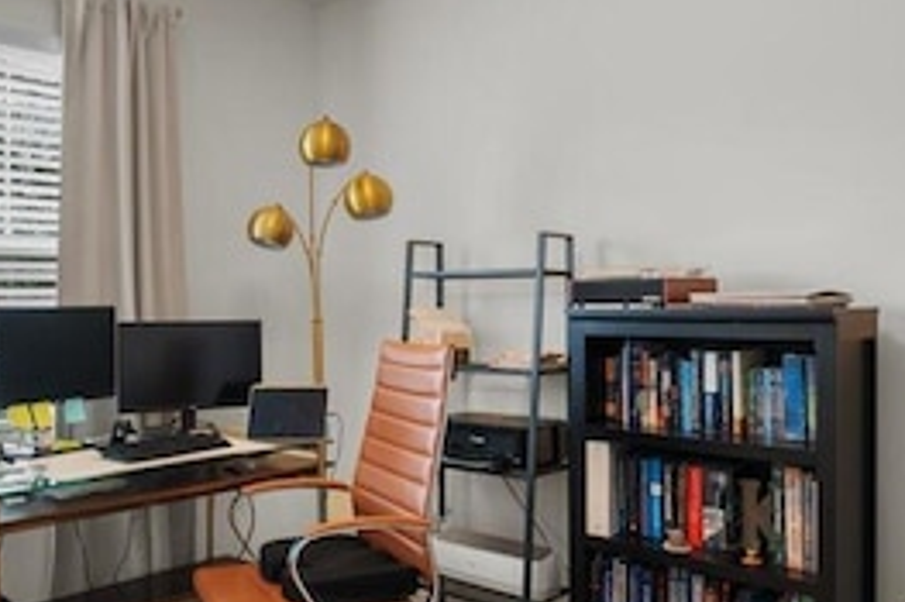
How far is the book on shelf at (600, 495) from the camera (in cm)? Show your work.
Opposite edges: (600, 440), (599, 538)
Real size ≈ 30.2 cm
Size in pixels = sqrt((600 - 599)^2 + (538 - 440)^2) = 98 px
Focal length ≈ 940 px
Distance = focal length * real size / size in pixels = 940 * 30.2 / 98 = 289.7 cm
